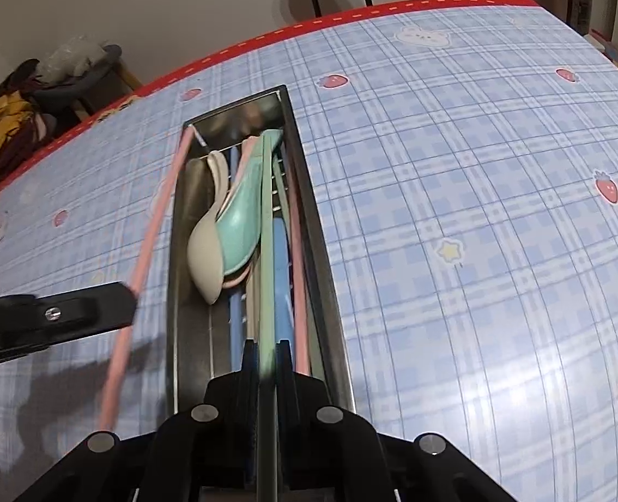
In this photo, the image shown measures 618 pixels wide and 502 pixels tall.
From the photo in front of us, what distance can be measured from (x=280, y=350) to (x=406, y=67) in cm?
30.4

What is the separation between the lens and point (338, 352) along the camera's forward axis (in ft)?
0.475

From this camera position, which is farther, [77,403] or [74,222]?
[74,222]

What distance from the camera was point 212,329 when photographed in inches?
8.13

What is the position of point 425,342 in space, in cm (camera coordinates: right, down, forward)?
(6.6, 5.0, 17.6)

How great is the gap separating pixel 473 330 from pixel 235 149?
23.6cm

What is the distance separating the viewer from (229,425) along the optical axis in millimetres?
71

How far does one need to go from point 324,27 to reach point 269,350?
16.50 inches

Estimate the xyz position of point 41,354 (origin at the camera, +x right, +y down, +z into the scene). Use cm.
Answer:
(-25.5, 9.9, 23.6)

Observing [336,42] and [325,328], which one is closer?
[325,328]

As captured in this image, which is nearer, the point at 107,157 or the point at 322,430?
the point at 322,430

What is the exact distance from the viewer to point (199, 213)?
0.234 meters

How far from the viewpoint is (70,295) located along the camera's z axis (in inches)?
4.25

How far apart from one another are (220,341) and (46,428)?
0.200m

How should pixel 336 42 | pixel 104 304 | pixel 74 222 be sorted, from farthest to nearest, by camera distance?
pixel 336 42
pixel 74 222
pixel 104 304

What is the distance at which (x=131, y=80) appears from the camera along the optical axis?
37.52 inches

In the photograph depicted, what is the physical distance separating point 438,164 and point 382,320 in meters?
0.122

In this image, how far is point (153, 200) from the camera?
0.942ft

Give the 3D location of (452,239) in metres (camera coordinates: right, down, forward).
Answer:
(0.092, -0.008, 0.200)

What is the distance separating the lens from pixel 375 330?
186 millimetres

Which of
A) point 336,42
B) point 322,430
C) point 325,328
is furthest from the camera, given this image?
point 336,42

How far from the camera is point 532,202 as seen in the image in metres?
0.196

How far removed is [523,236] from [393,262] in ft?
0.305
